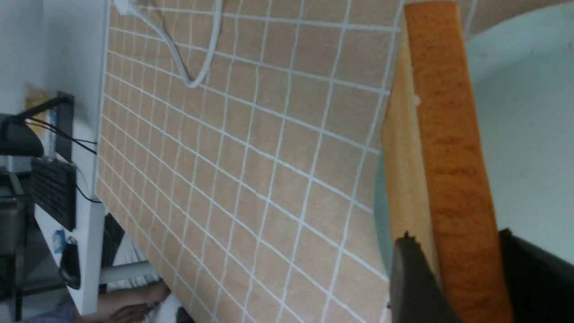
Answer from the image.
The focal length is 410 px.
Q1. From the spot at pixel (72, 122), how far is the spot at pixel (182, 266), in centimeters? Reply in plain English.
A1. Between the spot at pixel (72, 122) and the spot at pixel (182, 266), the distance is 64.2 cm.

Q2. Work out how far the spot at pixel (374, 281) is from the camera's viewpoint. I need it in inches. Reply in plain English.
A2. Looking through the camera, the spot at pixel (374, 281) is about 11.1 in away.

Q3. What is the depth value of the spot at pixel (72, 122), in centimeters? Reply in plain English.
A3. Measured from the camera, the spot at pixel (72, 122) is 97.3 cm away.

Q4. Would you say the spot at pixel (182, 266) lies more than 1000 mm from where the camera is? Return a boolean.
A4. False

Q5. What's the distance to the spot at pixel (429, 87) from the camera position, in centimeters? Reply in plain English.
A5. Along the camera's viewing axis, the spot at pixel (429, 87) is 10.4 cm out.

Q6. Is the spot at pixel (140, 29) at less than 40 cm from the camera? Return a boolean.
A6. False

